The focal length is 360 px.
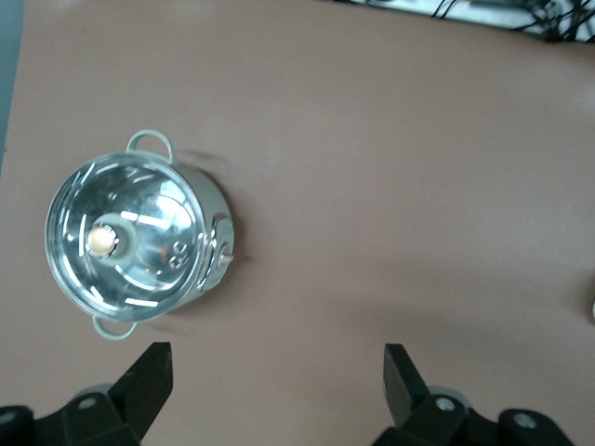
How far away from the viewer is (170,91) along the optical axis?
2.081ft

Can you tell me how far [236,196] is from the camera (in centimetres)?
62.8

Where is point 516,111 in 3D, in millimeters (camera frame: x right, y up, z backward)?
(348, 187, -575)

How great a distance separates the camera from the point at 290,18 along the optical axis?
1.998 ft

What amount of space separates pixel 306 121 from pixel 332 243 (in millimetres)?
213

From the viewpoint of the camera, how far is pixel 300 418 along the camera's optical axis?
2.061 feet

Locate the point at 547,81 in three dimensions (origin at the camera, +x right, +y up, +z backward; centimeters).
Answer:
(39.3, 23.2, -56.9)

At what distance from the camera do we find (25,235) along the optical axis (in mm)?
671

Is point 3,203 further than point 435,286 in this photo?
Yes

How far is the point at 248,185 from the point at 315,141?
0.137m

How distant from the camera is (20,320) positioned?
0.679m

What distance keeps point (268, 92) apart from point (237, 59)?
7.9 cm

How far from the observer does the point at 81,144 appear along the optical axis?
654 millimetres

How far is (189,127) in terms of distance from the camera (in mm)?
633

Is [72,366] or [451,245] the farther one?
[72,366]

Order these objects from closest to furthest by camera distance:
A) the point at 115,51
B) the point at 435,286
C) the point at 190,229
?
1. the point at 190,229
2. the point at 435,286
3. the point at 115,51

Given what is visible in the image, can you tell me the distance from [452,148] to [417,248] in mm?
174

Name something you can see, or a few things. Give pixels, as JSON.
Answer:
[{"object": "glass lid", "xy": [130, 242]}]
